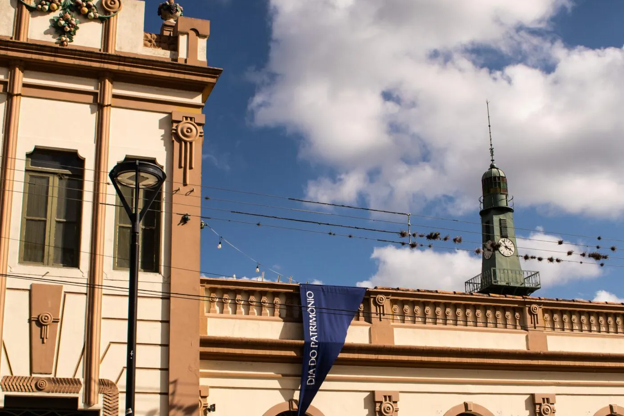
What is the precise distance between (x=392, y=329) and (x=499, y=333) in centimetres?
264

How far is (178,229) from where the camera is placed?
16091 millimetres

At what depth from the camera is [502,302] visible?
19.3m

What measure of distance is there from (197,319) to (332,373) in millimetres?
3100

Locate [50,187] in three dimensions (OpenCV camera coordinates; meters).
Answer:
(-4.52, -0.35, 15.79)

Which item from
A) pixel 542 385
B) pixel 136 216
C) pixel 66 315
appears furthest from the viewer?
pixel 542 385

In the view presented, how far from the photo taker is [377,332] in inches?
700

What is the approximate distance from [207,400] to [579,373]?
27.6ft

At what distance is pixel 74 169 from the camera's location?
630 inches

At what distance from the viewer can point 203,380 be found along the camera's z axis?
53.4 ft

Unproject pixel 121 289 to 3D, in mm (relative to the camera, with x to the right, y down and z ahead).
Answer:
(-3244, 1391, 15371)

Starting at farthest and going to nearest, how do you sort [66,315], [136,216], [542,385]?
[542,385] → [66,315] → [136,216]

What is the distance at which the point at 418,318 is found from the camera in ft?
60.3

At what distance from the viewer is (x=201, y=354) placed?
16294 mm

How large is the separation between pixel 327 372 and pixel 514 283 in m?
45.0

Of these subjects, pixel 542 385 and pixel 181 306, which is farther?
pixel 542 385

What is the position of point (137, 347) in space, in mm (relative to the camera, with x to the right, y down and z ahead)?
(-2941, 2372, 15194)

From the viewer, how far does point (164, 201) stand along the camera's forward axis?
16246mm

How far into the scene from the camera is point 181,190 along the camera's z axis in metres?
16.3

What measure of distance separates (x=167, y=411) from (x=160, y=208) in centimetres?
361

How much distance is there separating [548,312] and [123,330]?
9.53 meters

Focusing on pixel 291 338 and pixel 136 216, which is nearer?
pixel 136 216

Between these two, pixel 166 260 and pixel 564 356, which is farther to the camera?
pixel 564 356
